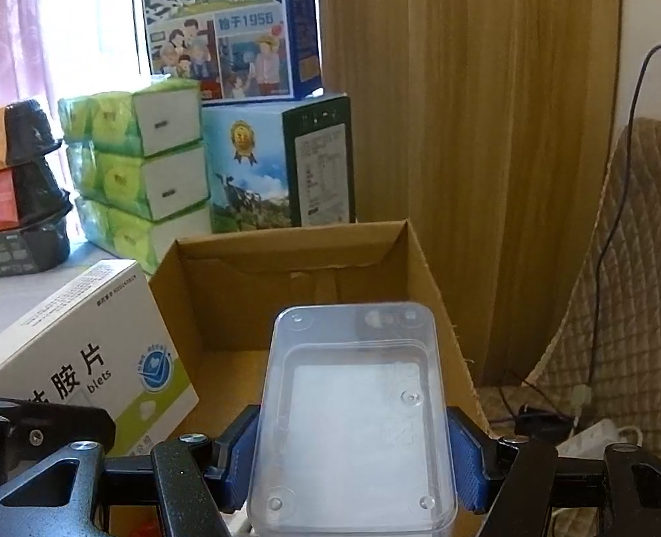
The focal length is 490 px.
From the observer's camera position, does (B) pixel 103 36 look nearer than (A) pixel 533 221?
No

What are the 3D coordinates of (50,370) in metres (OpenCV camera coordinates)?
(-0.094, 0.032, 0.144)

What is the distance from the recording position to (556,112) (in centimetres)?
74.5

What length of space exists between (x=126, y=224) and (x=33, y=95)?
1.164 m

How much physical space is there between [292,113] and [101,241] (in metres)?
0.382

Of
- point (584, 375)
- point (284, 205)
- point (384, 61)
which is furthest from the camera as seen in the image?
point (584, 375)

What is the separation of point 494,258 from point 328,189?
382 mm

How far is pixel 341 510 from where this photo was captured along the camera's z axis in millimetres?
105

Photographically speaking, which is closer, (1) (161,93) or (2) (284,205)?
(1) (161,93)

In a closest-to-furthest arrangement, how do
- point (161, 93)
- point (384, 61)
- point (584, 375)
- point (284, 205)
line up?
point (161, 93)
point (284, 205)
point (384, 61)
point (584, 375)

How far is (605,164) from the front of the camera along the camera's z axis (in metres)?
0.791

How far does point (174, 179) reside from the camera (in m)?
0.594

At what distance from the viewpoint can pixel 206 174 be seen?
2.070 ft

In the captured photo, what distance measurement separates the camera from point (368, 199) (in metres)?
0.796

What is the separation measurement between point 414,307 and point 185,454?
0.296 ft

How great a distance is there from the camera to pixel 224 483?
92 mm

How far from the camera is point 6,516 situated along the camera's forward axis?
55 millimetres

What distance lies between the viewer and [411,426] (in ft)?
0.400

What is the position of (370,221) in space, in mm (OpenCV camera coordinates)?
(66, -78, 814)

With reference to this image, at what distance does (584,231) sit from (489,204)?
0.216 m

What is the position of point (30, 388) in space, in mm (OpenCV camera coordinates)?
(-98, 37, 137)

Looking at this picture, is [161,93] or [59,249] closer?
[161,93]

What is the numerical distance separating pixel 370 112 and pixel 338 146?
0.132 meters
